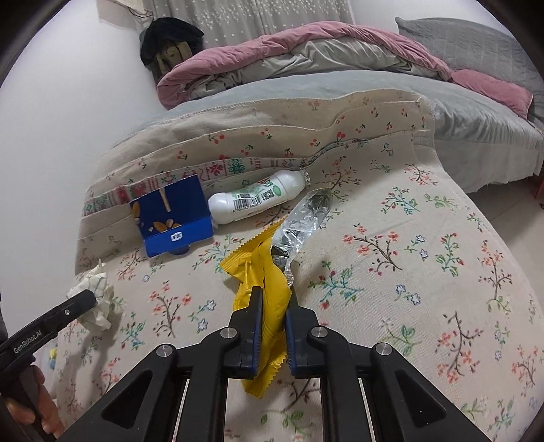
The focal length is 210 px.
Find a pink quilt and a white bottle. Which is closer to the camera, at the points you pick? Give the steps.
Pink quilt: pixel (174, 88), depth ~ 63.5 cm
White bottle: pixel (280, 187), depth ~ 21.5 cm
Compare the depths: 21.5 < 63.5
Answer: white bottle
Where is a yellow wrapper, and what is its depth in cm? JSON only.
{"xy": [250, 264], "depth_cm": 15.8}
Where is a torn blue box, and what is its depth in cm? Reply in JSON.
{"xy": [172, 217], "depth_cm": 20.9}
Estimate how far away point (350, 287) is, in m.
0.155
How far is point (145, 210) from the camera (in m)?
0.202
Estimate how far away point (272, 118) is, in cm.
20.5
